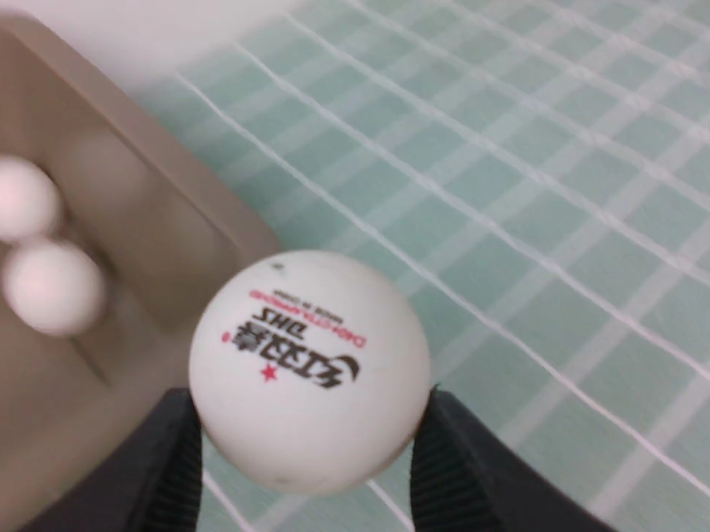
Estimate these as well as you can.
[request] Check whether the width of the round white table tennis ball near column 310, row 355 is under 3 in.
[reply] yes
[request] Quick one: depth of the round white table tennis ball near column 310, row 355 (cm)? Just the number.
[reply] 9.6
